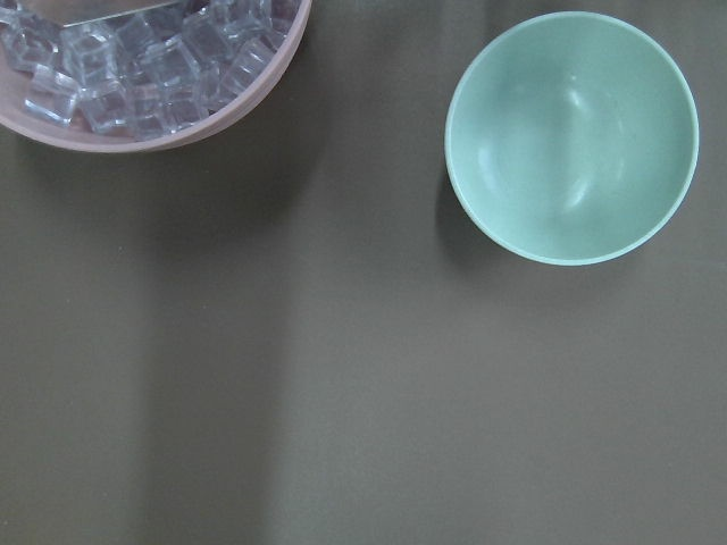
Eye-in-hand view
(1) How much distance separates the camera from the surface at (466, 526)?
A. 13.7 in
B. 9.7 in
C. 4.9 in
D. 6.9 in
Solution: A.
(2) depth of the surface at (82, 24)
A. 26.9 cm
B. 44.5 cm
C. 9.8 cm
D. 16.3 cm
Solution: A.
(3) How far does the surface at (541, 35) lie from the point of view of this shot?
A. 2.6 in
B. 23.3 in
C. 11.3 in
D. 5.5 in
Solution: C.
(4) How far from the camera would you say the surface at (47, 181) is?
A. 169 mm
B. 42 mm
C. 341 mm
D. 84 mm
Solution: C.
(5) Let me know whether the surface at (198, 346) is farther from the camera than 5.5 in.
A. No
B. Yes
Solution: B.
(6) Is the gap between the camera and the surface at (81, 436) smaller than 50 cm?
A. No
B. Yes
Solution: B.
